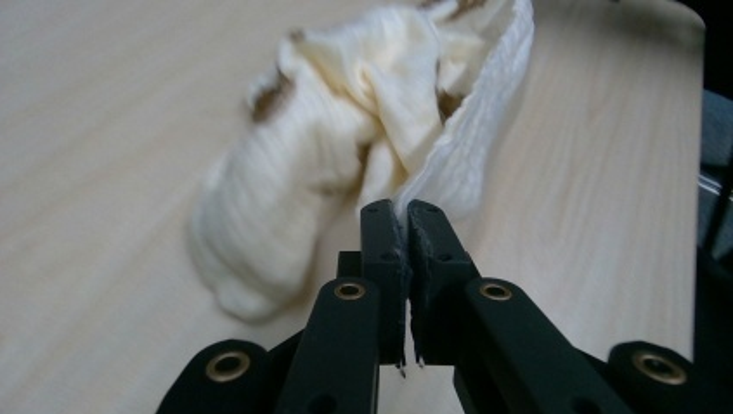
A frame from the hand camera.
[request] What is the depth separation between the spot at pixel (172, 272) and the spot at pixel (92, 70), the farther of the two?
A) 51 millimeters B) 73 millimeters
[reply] A)
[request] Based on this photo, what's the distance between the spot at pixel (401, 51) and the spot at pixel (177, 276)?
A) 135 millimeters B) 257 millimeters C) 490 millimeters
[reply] A)
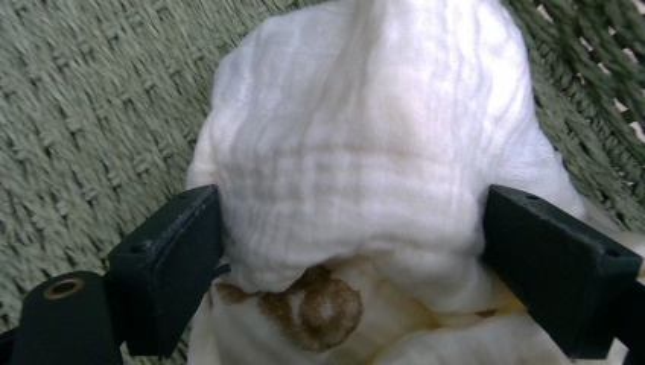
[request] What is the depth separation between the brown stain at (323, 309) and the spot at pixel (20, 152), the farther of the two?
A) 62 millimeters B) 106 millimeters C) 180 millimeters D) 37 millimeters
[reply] D)
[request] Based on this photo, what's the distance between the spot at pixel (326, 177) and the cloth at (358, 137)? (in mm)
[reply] 13 millimeters
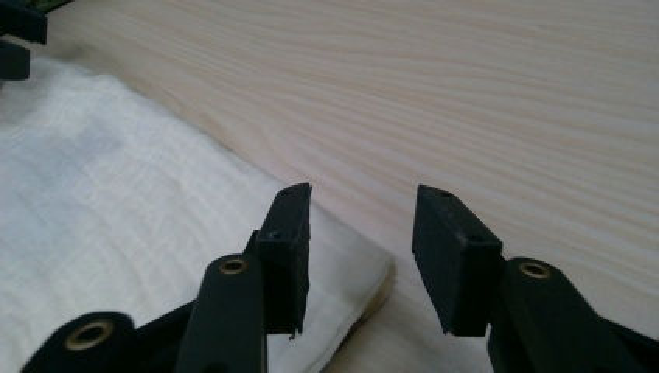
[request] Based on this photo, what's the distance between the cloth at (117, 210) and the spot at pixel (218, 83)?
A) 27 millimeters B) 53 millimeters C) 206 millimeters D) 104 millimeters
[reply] D)
